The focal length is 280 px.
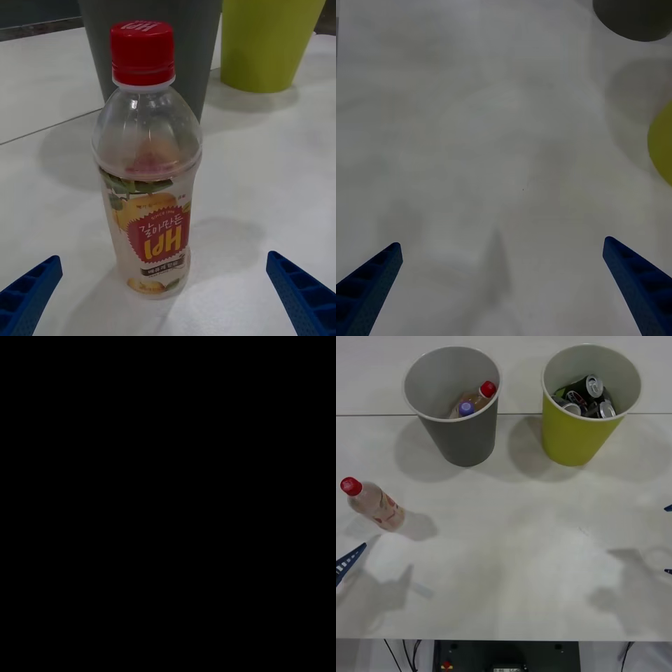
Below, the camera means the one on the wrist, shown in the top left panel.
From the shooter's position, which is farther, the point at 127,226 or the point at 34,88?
the point at 34,88

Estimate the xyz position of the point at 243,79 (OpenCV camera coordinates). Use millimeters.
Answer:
(153, -176, 565)

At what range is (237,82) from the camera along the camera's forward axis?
0.58 metres

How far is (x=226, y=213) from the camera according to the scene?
320 mm

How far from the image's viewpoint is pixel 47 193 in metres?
0.35

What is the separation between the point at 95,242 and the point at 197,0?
0.947 feet

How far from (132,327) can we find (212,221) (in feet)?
0.46

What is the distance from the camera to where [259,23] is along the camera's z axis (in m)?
0.49

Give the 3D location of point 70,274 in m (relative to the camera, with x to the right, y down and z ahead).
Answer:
(-0.094, 0.103, 0.261)

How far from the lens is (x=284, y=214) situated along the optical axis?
318 mm

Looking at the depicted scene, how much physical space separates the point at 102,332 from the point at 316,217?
25.6 centimetres

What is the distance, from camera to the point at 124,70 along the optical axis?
132 mm

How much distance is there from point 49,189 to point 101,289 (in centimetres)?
16.1

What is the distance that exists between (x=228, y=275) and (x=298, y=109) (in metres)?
0.39

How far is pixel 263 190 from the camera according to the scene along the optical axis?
0.35 metres

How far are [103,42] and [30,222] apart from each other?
23.0 cm

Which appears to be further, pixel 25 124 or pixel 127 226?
pixel 25 124

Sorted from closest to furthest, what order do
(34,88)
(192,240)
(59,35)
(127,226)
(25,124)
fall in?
(127,226)
(192,240)
(25,124)
(34,88)
(59,35)

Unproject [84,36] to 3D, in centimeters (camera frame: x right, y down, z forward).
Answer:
(-26.2, -41.2, 88.1)

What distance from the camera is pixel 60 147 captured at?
424 mm

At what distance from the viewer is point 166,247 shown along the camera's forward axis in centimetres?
19.8

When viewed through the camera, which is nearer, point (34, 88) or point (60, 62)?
point (34, 88)

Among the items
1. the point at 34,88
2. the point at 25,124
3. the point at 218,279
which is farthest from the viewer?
the point at 34,88
